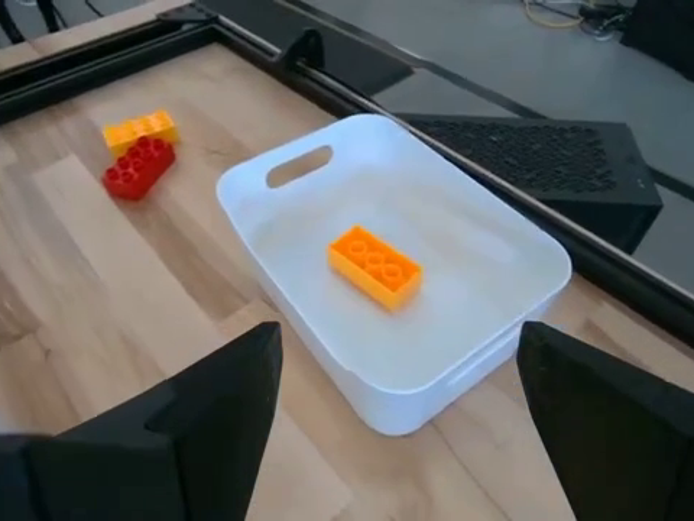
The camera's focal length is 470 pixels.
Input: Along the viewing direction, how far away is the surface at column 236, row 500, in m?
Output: Its depth is about 0.078 meters.
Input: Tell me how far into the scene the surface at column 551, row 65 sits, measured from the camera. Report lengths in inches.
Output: About 86.5 inches.
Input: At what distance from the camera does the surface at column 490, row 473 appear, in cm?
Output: About 25.9 centimeters from the camera.
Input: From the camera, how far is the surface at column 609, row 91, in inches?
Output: Depth: 80.6 inches.
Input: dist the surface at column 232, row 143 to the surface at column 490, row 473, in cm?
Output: They're about 36.7 centimeters apart.
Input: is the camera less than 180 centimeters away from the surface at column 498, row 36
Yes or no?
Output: no
